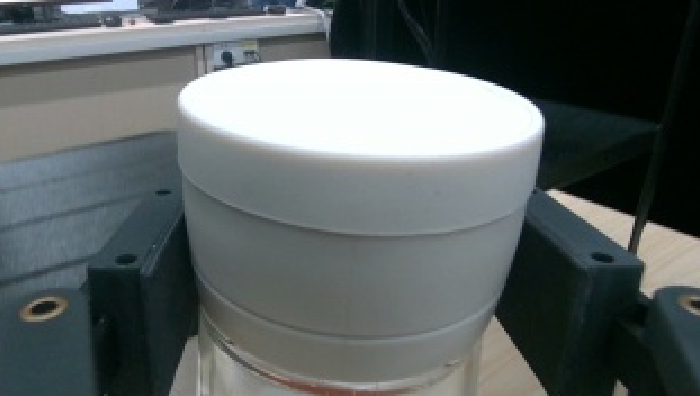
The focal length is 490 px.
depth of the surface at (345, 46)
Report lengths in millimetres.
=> 1574mm
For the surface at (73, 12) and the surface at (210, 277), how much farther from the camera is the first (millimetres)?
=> 1570mm
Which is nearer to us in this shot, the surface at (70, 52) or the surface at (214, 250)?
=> the surface at (214, 250)
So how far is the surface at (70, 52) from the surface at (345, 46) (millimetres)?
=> 823mm
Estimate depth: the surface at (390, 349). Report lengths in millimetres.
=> 72mm
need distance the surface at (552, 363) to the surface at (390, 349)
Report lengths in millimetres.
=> 29mm
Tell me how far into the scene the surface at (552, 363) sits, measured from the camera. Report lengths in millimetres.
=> 82mm
